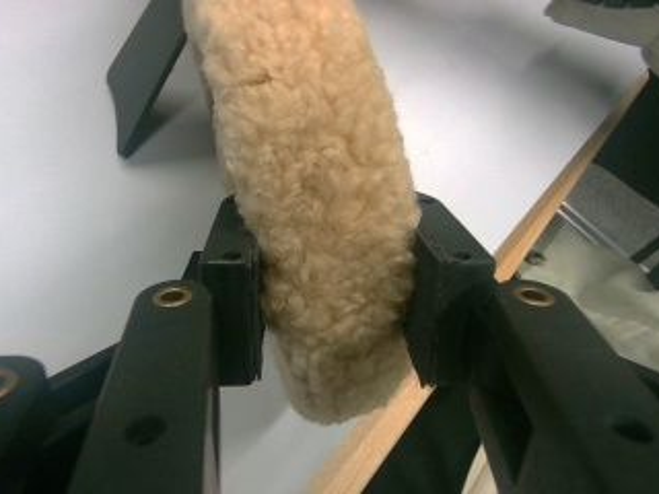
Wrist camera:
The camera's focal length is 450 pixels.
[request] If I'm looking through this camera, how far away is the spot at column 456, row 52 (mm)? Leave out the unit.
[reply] 321
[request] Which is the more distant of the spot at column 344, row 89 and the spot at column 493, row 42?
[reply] spot at column 493, row 42
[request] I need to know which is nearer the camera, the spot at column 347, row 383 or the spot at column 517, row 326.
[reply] spot at column 517, row 326
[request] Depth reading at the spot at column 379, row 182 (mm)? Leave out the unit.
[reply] 92
